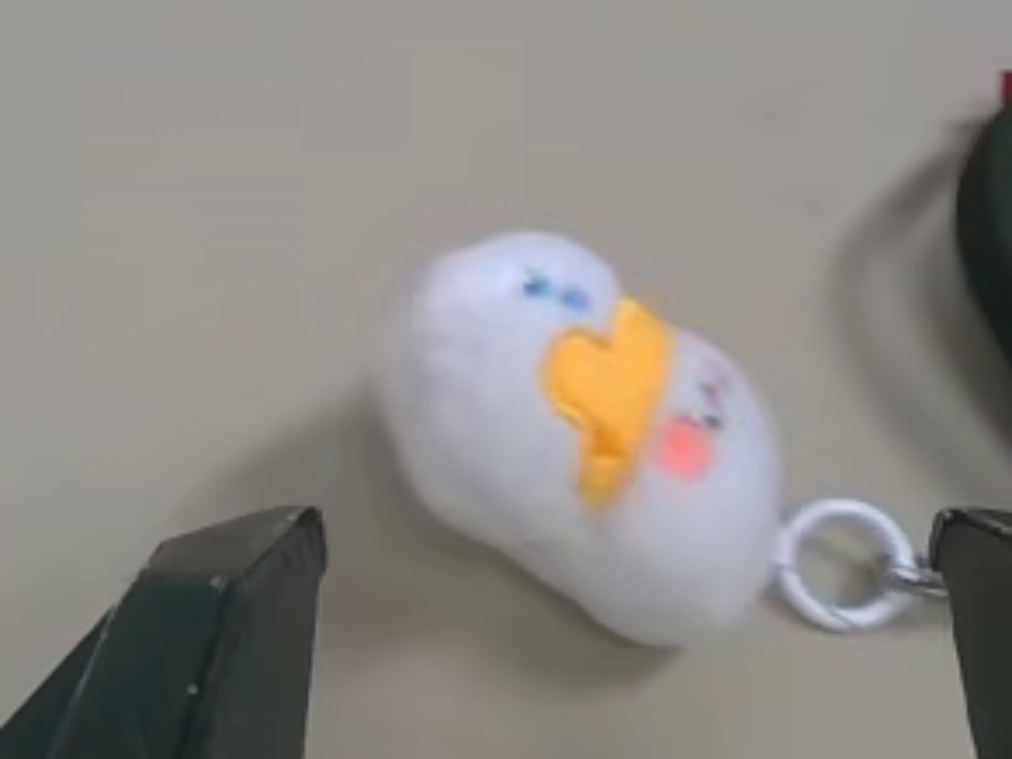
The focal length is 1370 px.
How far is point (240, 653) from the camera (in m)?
0.074
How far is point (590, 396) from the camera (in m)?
0.184
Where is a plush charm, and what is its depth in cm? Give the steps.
Pixel: (573, 431)
Edges: (408, 316), (775, 552)
Span in pixels = √((775 − 408)² + (552 − 316)²) = 436 px
Physical span ≈ 6.1 cm
Distance = focal length × physical span / span in pixels = 1370 × 6.1 / 436 = 19.2 cm
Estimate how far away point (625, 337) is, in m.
0.190
